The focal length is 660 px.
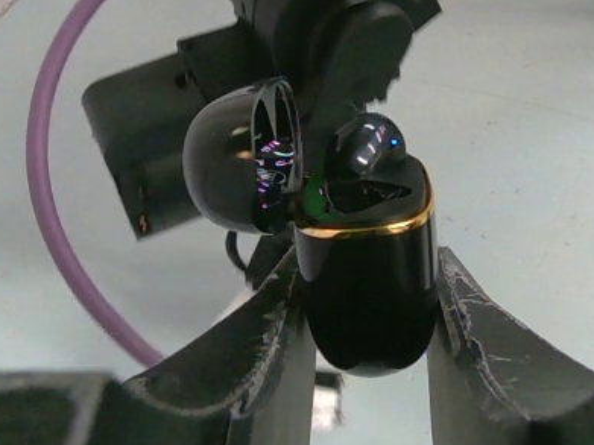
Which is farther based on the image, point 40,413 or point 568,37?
point 568,37

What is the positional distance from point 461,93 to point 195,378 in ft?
1.658

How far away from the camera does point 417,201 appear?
9.8 cm

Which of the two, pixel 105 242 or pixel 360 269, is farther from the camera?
pixel 105 242

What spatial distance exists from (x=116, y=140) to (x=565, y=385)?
211 millimetres

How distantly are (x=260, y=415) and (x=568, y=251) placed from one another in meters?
0.425

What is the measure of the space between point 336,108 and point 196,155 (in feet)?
0.522

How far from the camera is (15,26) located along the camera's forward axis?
0.700 meters

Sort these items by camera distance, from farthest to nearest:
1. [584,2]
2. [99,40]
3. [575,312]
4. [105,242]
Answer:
[99,40], [584,2], [105,242], [575,312]

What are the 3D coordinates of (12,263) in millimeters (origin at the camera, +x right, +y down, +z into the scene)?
(-219, 31, 545)

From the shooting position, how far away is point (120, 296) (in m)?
0.509

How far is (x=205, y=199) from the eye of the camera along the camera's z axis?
0.098m

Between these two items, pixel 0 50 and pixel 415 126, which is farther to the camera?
pixel 0 50

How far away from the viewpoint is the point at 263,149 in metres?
0.098

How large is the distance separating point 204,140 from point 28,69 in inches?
24.79

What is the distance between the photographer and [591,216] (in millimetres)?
464

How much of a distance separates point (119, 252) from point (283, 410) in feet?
1.490

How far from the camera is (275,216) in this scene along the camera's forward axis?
9.9cm

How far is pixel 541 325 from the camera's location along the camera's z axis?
432mm

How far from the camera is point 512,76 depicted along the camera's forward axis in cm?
54.5

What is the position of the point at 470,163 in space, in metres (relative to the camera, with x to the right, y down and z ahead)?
(0.139, -0.047, 0.509)

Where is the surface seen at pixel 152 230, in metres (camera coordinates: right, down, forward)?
(-0.058, 0.003, 0.279)

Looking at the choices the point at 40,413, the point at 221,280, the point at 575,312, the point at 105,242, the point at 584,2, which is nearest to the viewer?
the point at 40,413
